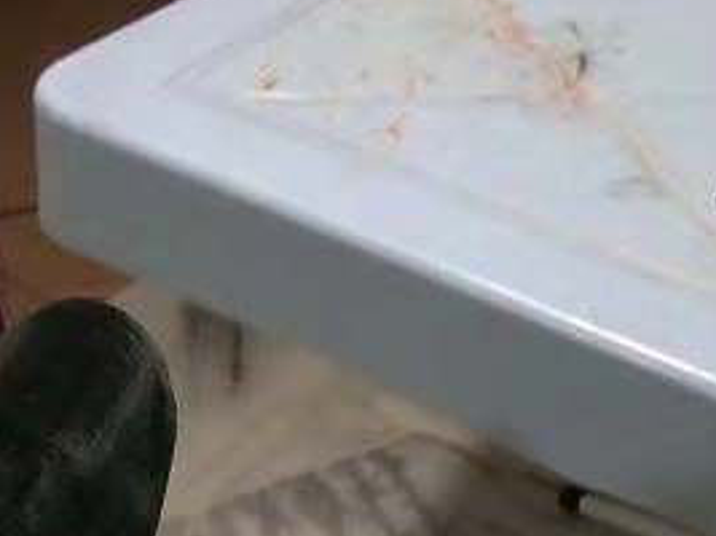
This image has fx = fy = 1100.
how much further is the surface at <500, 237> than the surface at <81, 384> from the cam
170 millimetres
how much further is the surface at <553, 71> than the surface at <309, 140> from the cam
47 millimetres
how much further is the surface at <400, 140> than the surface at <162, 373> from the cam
185 millimetres
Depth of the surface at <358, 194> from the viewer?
264 millimetres
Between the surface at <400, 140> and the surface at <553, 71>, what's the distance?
69 millimetres
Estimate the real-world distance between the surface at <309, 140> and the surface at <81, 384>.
200 millimetres
